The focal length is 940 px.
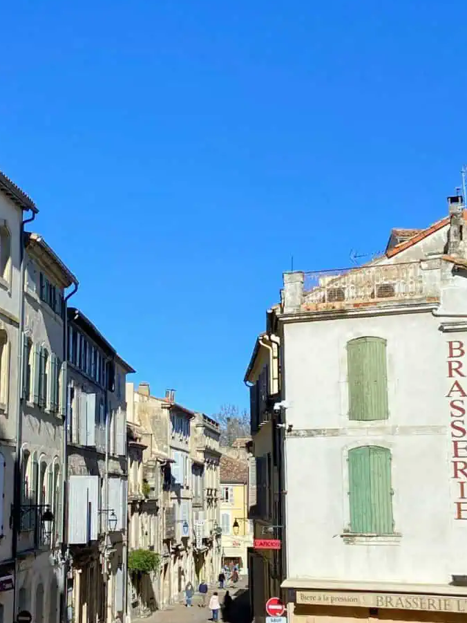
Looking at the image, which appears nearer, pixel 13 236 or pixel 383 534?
pixel 383 534

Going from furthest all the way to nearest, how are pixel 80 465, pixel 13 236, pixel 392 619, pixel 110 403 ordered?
pixel 110 403
pixel 80 465
pixel 13 236
pixel 392 619

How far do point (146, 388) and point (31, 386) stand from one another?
1270 inches

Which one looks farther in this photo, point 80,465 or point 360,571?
point 80,465

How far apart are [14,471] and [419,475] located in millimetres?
10909

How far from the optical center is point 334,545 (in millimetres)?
21730

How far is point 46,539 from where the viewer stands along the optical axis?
28.7 meters

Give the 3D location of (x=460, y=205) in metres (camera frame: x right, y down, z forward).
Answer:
(6.00, -2.82, 25.46)

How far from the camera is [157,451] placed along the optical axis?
5404cm

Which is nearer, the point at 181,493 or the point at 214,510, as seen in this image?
the point at 181,493

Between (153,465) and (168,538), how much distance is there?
5.26 metres

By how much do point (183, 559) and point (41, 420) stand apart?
36054mm

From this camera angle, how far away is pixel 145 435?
51020 millimetres

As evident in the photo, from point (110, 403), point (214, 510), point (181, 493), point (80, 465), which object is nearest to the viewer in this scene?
point (80, 465)

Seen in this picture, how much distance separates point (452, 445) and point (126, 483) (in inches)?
928

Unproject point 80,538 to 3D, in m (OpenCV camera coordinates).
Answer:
(-5.10, 7.58, 31.06)

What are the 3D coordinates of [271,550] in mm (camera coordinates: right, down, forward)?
(1081, 6907, 27353)

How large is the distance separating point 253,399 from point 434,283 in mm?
16959

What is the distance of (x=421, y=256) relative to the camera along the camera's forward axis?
25298 mm

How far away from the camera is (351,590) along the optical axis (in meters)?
21.1

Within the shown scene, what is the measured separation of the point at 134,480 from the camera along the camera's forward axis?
47110 mm

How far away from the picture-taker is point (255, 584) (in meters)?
37.8

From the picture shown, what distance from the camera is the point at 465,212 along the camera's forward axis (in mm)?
24651
